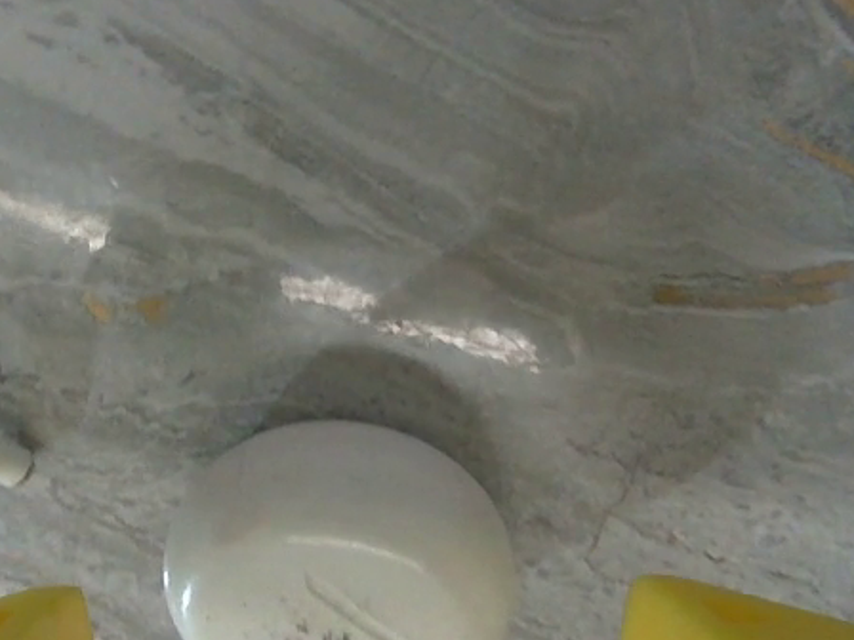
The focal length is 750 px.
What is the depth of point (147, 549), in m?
0.123
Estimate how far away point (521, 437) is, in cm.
10.5
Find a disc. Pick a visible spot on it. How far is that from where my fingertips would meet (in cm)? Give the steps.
Where the fingertips would meet: pixel (357, 617), depth ~ 9.3 cm
Disc: pixel (340, 568), depth ~ 9.2 cm
Forward = object depth - fingertip depth = 9.2 - 9.3 = -0.1 cm
Right of the fingertips ~ -0.2 cm
Down from the fingertips ~ -0.7 cm
Total distance = sqrt(forward**2 + right**2 + down**2) = sqrt((-0.1)**2 + (-0.2)**2 + (-0.7)**2) = 0.7 cm
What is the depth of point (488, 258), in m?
0.092
